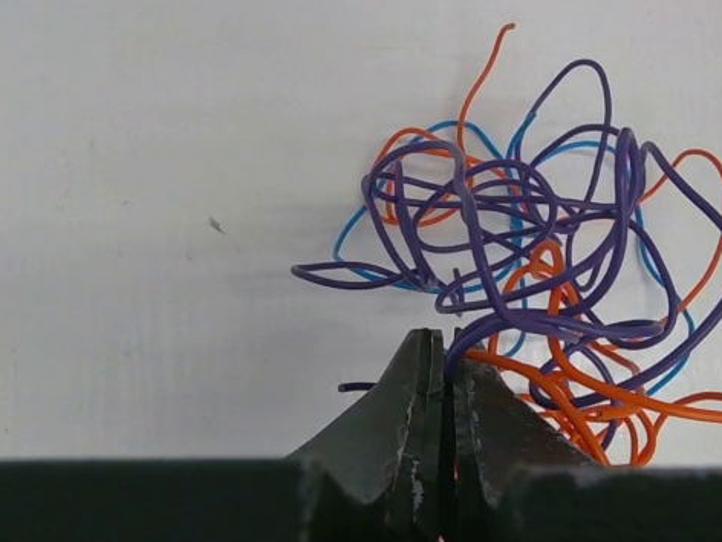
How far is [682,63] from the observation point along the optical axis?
0.247 m

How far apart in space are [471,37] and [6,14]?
6.48 inches

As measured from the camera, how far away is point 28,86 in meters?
0.246

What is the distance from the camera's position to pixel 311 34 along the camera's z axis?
0.248 m

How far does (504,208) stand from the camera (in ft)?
0.773

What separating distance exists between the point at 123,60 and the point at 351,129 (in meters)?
0.083

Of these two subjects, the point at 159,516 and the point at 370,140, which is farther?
the point at 370,140

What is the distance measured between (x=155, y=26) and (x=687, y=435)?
9.56 inches

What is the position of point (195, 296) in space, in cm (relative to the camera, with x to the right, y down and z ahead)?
(-5.6, 0.9, 23.8)

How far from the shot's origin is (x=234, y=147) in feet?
0.799

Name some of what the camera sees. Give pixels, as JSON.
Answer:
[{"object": "purple strand", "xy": [484, 322]}]

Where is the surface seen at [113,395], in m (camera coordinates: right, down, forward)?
(-0.081, 0.041, 0.234)

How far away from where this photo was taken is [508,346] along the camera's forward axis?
237 millimetres

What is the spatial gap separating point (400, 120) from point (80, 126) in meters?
0.111

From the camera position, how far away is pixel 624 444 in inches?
9.08

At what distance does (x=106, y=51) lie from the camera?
0.248 metres

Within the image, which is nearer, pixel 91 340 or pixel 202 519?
pixel 202 519
